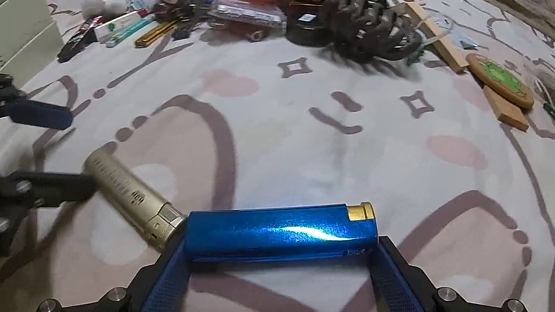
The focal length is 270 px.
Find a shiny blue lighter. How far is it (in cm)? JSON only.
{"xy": [319, 231], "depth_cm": 10.5}
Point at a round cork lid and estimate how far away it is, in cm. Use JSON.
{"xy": [497, 77], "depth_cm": 20.1}
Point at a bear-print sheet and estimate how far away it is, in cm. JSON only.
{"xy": [225, 122], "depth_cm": 16.2}
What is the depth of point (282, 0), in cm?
24.7
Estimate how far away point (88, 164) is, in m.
0.13
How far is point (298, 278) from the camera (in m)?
0.11
